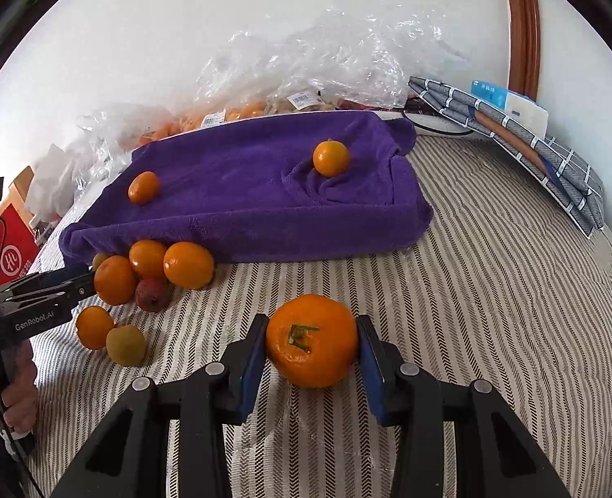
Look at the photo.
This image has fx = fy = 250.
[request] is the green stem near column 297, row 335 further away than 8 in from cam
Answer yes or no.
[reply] no
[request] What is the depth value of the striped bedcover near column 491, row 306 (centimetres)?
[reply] 12.2 cm
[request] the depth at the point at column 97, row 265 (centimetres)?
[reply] 16.9 cm
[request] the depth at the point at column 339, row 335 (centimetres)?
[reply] 9.4 cm
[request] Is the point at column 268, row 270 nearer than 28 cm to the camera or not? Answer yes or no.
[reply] yes
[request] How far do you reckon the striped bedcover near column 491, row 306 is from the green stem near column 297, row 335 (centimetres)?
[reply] 12.1 cm
